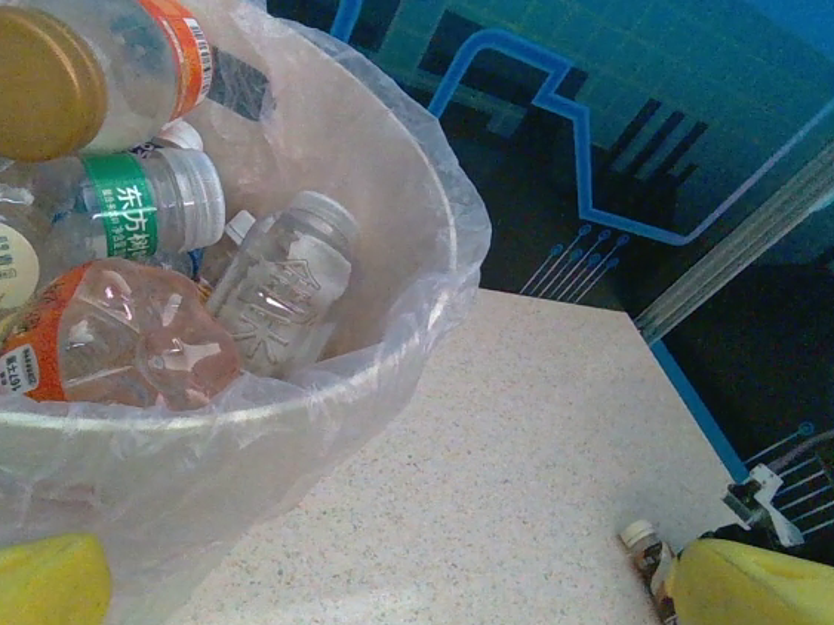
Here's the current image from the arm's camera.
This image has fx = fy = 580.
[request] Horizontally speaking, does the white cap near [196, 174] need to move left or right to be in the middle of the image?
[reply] right
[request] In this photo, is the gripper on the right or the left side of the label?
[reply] right
